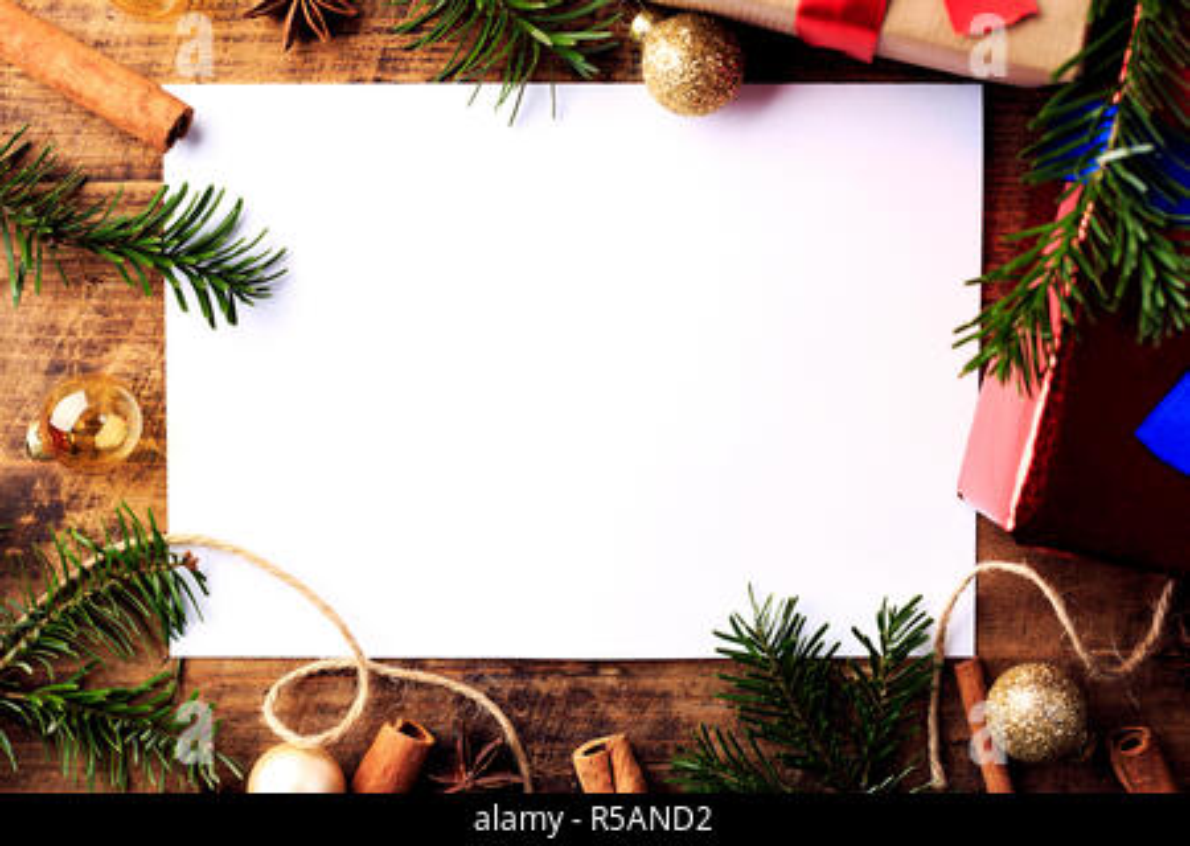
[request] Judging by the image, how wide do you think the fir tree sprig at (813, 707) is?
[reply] It's about 7.2 centimeters across.
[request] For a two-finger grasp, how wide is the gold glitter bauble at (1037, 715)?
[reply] Roughly 2.7 centimeters.
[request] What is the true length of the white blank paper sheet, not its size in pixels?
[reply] around 21.4 centimeters
